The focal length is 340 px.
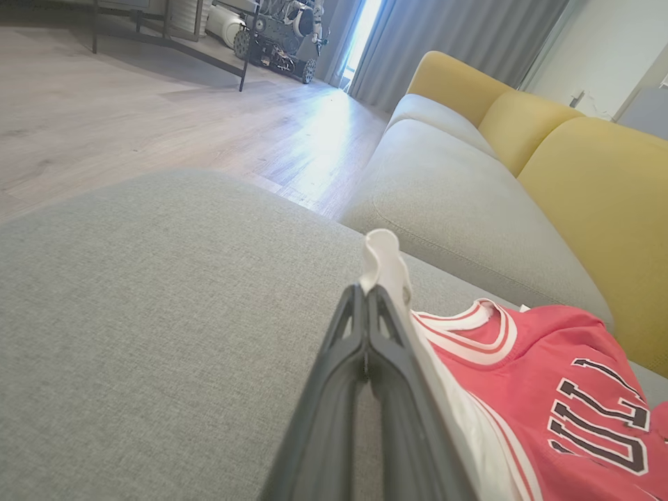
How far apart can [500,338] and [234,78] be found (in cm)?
246.5

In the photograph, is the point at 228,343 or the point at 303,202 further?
the point at 303,202

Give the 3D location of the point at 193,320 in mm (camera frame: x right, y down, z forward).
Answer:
(-92, 46, 230)

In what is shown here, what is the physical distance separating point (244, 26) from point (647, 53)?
9.067 ft

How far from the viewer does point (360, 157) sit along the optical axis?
1945 mm

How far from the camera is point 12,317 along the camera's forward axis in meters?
0.20

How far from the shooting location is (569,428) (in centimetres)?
20.4

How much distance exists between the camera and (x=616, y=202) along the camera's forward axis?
2.604ft

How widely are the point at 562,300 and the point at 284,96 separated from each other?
2314mm

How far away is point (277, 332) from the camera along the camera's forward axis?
0.24 m

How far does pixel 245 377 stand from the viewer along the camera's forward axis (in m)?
0.21

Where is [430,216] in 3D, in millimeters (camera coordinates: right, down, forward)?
(174, -61, 606)

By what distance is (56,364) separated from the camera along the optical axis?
7.19 inches

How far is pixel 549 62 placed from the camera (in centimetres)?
259.9

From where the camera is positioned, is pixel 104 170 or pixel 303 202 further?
pixel 303 202

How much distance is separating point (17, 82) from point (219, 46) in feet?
6.99

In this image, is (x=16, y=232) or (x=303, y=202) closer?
(x=16, y=232)

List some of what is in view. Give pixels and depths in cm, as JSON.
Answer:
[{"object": "yellow backrest", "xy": [649, 229], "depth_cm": 65.7}]
